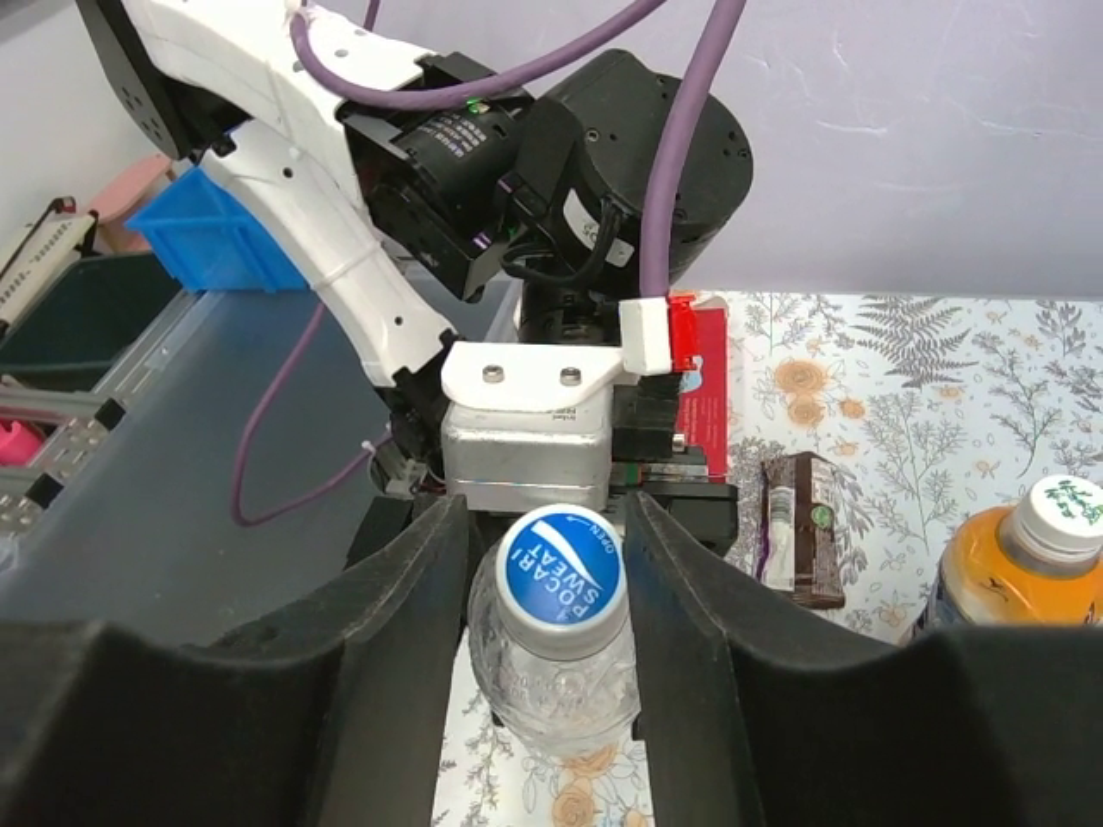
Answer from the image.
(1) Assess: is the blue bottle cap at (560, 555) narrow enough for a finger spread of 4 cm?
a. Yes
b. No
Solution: a
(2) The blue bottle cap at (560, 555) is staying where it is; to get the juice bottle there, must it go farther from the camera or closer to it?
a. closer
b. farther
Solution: a
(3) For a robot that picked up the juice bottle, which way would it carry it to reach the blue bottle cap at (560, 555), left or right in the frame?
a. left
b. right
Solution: a
